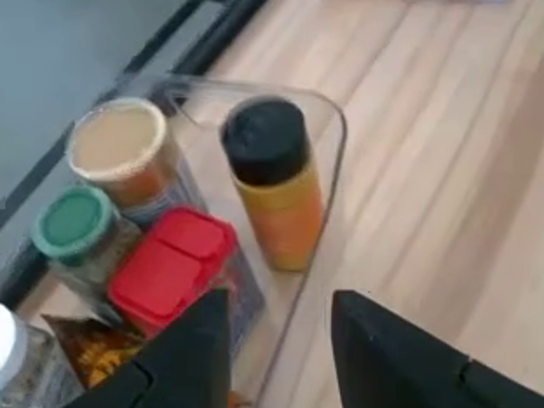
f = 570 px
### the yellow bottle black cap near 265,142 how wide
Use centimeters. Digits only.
4.4

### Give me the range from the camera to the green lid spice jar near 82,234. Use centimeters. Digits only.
28.3

